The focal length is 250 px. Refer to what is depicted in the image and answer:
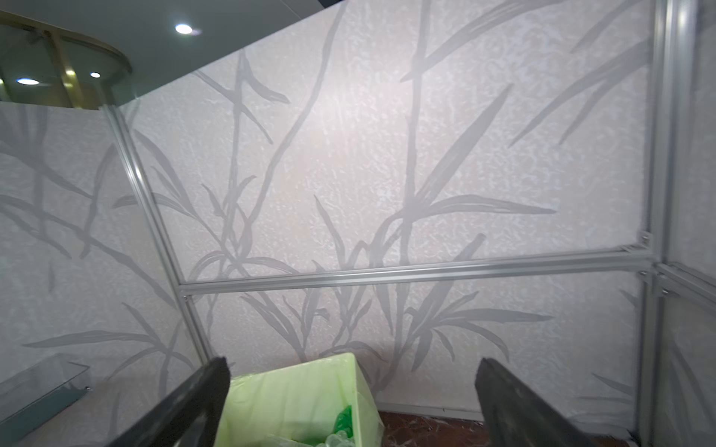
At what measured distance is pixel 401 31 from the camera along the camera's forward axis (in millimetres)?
484

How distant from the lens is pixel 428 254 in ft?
1.947

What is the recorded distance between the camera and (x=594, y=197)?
468mm

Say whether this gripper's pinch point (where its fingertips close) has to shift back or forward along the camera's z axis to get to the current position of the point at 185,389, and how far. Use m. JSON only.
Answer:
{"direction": "back", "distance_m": 0.018}

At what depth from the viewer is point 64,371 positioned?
0.594m

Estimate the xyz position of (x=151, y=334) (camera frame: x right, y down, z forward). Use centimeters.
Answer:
(-60.4, 31.3, 77.0)

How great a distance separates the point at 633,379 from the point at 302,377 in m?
0.690

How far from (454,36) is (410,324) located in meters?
0.602

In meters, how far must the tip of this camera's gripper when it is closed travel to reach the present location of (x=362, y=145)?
0.523

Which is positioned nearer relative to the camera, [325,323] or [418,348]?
[418,348]

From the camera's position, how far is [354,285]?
0.678 meters

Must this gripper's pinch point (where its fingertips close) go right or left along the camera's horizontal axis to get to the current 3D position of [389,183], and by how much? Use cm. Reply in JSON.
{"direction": "right", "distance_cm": 9.5}

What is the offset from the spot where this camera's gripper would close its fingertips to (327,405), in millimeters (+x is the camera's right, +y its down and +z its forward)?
(-40, 283, 403)

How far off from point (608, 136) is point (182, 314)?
118.6cm

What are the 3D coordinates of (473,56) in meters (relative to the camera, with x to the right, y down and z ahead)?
(0.231, -0.292, 0.463)

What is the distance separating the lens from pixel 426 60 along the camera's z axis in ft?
1.597

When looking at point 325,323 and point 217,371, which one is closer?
point 217,371

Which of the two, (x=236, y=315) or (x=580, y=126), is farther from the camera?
(x=236, y=315)

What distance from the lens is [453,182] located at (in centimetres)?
53.5

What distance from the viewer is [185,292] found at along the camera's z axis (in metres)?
0.844

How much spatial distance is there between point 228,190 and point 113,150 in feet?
1.208

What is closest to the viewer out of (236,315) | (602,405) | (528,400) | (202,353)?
(528,400)

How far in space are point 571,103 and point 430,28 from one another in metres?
0.280

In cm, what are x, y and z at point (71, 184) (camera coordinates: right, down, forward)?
(-70.9, -9.8, 64.4)

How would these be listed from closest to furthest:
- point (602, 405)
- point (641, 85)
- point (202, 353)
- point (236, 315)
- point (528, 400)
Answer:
point (528, 400), point (641, 85), point (602, 405), point (236, 315), point (202, 353)

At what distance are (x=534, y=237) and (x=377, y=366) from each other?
510 mm

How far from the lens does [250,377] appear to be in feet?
1.572
